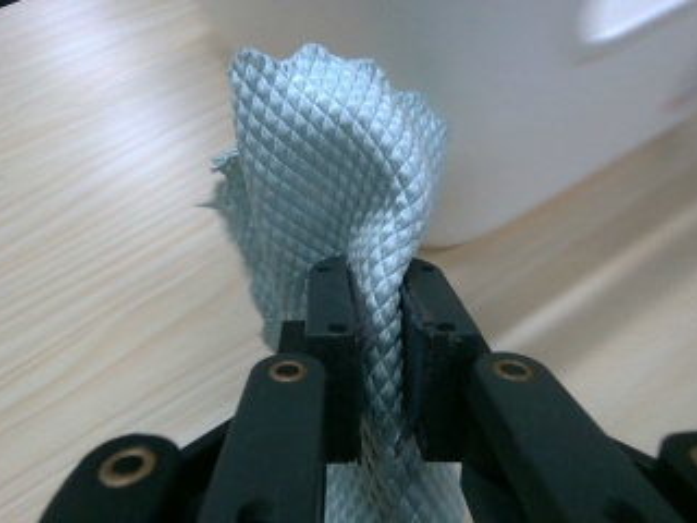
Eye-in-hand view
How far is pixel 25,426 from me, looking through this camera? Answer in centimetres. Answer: approximately 16.8cm
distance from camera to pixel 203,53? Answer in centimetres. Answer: approximately 29.9cm
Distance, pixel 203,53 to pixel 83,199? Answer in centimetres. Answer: approximately 12.9cm
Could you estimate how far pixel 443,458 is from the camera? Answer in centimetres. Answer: approximately 7.9cm
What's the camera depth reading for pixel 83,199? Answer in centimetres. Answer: approximately 23.3cm
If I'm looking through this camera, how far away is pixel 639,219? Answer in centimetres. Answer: approximately 20.0cm
